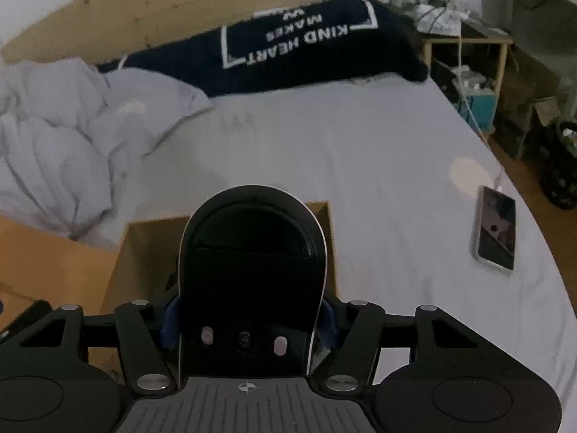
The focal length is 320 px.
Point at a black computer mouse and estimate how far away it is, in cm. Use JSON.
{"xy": [252, 267], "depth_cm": 10.6}
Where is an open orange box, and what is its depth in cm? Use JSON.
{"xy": [143, 250], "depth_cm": 47.0}
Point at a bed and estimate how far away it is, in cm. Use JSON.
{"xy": [359, 148], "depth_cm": 57.8}
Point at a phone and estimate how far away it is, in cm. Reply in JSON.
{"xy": [495, 235], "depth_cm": 39.3}
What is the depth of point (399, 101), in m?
0.641
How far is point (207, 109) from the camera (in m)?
0.796
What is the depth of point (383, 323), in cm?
8.2
